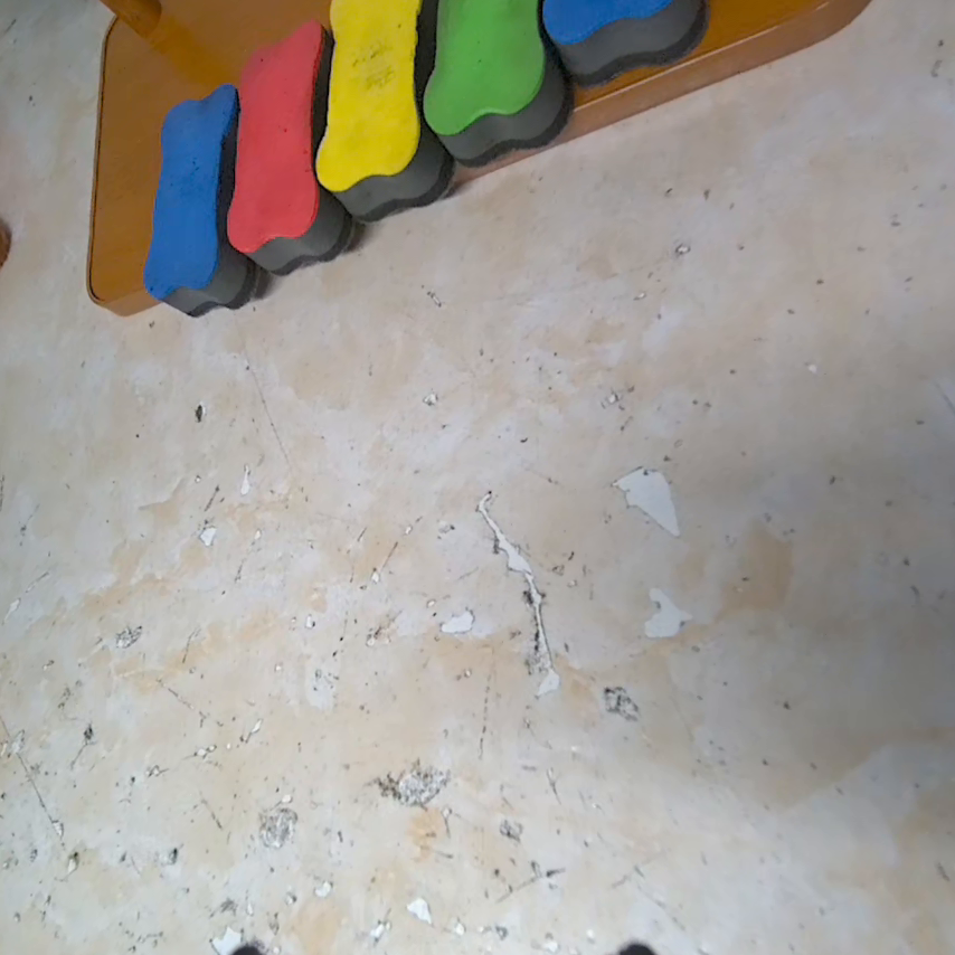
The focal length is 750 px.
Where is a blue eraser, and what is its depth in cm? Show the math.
Position in the image: (199, 274)
Opposite edges: (182, 103), (204, 311)
Size in pixels = √((204 - 182)² + (311 - 103)²) = 209 px
Real size ≈ 7.4 cm
Distance = focal length × real size / size in pixels = 750 × 7.4 / 209 = 26.6 cm
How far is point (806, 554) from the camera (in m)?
0.174
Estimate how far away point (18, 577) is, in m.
0.338
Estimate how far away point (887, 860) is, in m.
0.159
